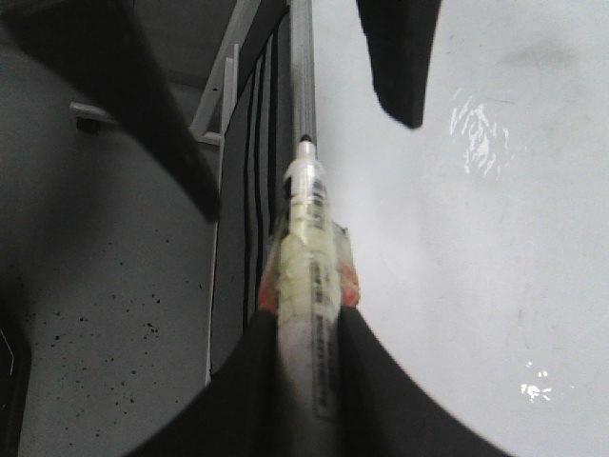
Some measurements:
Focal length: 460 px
Estimate how far from the lens the surface at 179,317 is.
~107.3 cm

How much depth separates the surface at 202,203 from the surface at 496,197?
~12.9 cm

I want to know how far the surface at 304,28 is from the camera.
~37.8 cm

